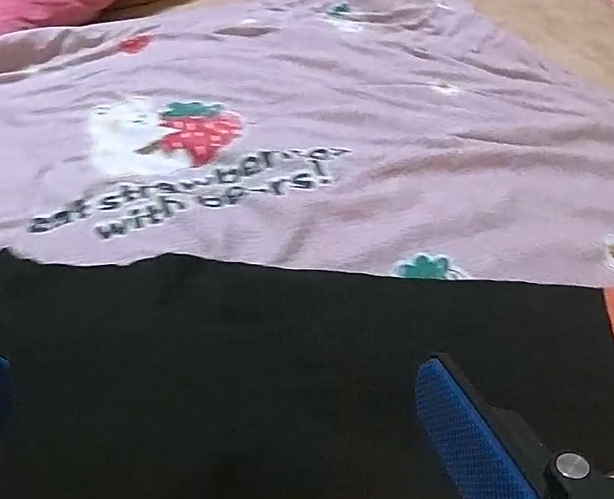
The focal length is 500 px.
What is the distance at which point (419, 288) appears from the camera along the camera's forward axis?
29.6cm

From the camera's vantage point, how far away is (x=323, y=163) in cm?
38.3

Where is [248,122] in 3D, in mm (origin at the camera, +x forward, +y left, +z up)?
(435, 51, 114)

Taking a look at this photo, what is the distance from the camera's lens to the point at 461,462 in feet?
0.311

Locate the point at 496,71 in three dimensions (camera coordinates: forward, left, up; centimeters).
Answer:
(49.6, -21.5, 18.9)

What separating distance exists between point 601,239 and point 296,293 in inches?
8.81

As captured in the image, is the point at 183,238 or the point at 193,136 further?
the point at 193,136

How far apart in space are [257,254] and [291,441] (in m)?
0.137

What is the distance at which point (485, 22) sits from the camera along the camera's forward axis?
571 mm

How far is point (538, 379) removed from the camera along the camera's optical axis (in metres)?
0.245

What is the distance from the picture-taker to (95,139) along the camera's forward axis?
43.4 centimetres

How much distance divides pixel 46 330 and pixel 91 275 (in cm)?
4.9

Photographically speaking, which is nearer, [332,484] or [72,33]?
[332,484]

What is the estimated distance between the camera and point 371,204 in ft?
1.142

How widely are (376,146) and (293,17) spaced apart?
323 millimetres

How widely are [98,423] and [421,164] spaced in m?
0.286

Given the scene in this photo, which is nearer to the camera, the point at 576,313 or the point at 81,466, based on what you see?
the point at 81,466

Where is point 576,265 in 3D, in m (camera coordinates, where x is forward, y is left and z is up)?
(0.302, -0.184, -0.013)

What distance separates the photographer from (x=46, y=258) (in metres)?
0.327

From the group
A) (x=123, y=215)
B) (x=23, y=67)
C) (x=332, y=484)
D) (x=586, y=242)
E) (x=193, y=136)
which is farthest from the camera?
(x=23, y=67)

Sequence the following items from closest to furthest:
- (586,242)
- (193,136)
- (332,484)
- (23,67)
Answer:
(332,484) → (586,242) → (193,136) → (23,67)

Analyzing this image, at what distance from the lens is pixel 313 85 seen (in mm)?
478

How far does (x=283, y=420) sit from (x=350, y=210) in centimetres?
16.3
